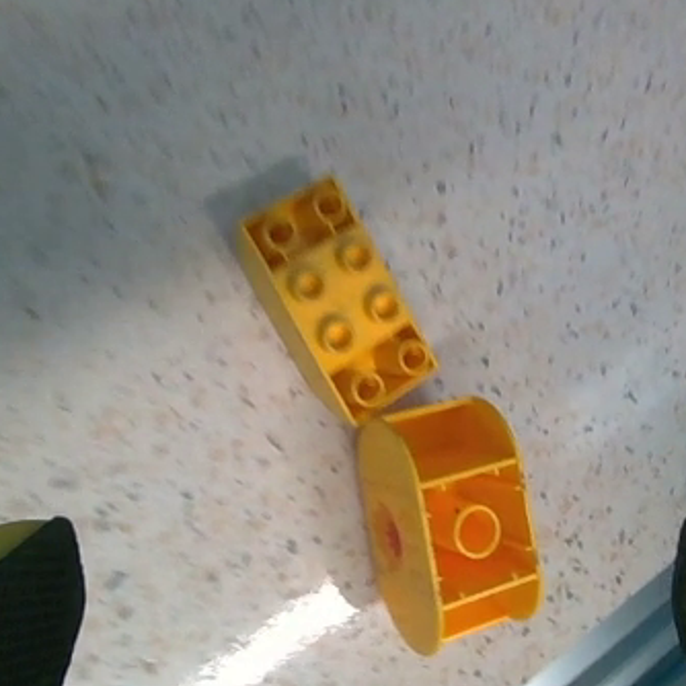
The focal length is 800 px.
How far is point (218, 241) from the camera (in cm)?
22.7
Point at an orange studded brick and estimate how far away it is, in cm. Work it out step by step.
Position in the image: (339, 294)
Opposite edges: (277, 204), (393, 403)
Size in pixels = sqrt((393 - 277)^2 + (403 - 204)^2) = 230 px
Real size ≈ 6.3 cm
Distance from the camera = focal length * real size / size in pixels = 800 * 6.3 / 230 = 21.9 cm
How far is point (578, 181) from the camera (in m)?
0.28
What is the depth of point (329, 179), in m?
0.22
